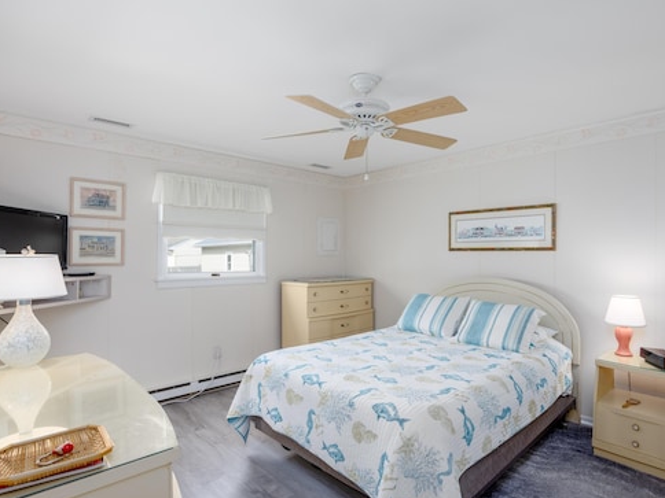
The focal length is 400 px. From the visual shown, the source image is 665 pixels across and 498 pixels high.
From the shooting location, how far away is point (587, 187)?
10.6 ft

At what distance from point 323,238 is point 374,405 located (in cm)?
336

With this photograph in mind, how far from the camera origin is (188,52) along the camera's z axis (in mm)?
2206

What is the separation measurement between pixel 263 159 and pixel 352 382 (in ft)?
9.75

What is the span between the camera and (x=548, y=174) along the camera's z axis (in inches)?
137

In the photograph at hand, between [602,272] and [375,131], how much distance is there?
88.2 inches

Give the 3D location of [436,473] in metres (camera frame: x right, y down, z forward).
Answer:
(0.50, 1.07, 1.84)

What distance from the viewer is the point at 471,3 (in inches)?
67.1

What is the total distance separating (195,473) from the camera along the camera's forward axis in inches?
103

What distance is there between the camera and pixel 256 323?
4606mm

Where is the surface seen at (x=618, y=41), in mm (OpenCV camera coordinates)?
(1460, -1054, 1946)

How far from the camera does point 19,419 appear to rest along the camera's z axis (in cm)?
147

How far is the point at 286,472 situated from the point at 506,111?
299 centimetres

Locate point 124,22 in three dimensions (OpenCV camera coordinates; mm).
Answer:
(-966, -1060, 1964)

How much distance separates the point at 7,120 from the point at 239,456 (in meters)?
3.08

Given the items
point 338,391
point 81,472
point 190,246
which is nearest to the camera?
point 81,472

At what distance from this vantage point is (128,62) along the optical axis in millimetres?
2346

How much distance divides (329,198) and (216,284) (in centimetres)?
190

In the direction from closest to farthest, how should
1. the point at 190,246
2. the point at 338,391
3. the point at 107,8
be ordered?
the point at 107,8 → the point at 338,391 → the point at 190,246

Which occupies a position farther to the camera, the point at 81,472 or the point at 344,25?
the point at 344,25

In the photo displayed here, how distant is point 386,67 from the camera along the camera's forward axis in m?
2.28

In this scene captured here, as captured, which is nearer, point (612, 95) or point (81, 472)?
point (81, 472)

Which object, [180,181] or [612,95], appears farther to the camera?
[180,181]
